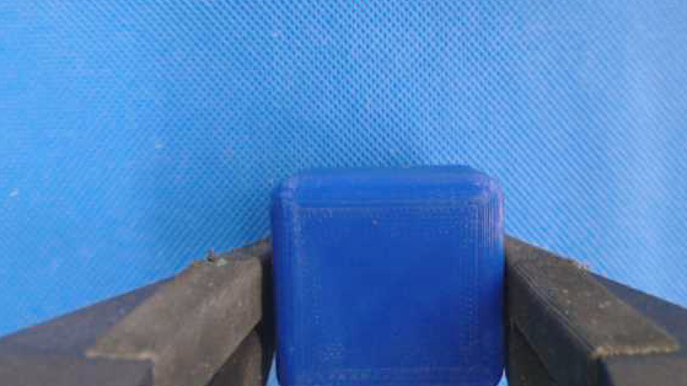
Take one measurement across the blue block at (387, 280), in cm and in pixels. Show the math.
Real size ≈ 4.0 cm
Edge pixels: (274, 283), (504, 278)
Size in the image = √((504 - 274)² + (283 - 278)²) = 230 px
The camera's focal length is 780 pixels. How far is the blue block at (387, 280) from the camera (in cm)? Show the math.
Depth = focal length · real size / size in the image = 780 · 4.0 / 230 = 13.6 cm
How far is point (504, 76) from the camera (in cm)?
18.3
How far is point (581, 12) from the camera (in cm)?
18.1
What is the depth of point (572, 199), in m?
0.189
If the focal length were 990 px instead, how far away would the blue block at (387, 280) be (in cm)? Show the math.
Depth = focal length · real size / size in the image = 990 · 4.0 / 230 = 17.2 cm
